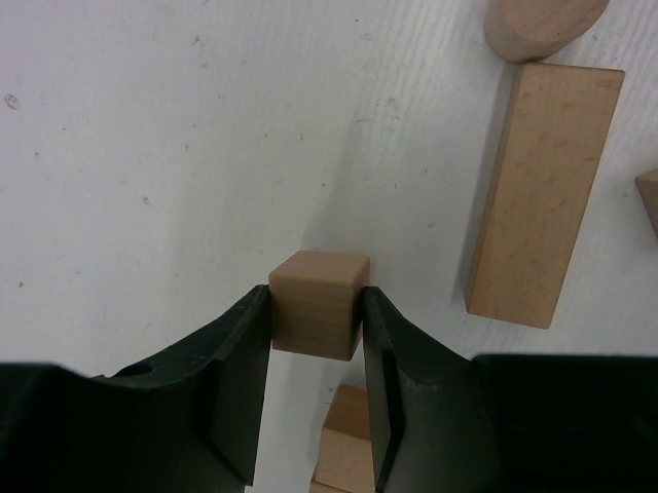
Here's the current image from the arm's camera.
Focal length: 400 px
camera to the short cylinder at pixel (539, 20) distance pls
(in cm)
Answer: 11.6 centimeters.
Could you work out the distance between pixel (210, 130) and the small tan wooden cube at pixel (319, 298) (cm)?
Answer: About 9.5 centimeters, straight-line.
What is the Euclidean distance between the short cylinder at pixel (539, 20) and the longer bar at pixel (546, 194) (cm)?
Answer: It comes to 5.6 centimeters.
